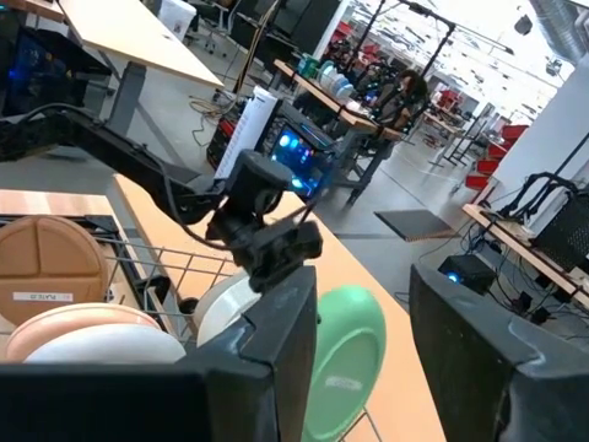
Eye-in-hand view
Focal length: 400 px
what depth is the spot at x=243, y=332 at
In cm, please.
6.9 centimeters
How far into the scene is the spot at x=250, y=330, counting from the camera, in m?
0.069 meters
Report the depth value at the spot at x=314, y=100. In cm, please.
328.6 centimeters
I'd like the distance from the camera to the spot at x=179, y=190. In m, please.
0.524 meters
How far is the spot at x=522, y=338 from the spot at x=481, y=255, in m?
3.116 meters
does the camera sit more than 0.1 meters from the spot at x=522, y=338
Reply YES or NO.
NO
